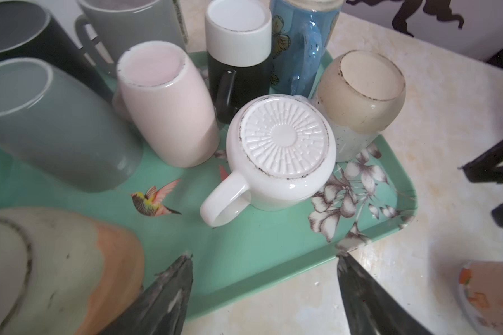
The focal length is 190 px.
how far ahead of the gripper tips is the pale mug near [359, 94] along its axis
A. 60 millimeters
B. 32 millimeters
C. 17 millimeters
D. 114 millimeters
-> D.
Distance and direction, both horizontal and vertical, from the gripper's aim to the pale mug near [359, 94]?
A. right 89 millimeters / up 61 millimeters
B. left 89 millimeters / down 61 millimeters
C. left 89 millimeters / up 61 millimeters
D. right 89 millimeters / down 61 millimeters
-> A.
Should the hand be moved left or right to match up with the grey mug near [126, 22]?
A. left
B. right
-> A.
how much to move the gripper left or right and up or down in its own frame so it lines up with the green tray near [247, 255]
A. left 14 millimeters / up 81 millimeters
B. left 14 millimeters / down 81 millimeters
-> B.
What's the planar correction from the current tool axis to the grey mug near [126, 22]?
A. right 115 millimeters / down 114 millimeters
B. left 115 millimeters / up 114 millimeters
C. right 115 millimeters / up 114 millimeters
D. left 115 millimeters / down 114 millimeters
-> B.
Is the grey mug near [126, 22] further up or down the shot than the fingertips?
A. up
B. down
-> A.
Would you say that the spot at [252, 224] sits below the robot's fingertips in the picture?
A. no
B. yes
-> A.
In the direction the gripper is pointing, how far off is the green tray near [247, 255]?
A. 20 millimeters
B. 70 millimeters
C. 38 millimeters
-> B.
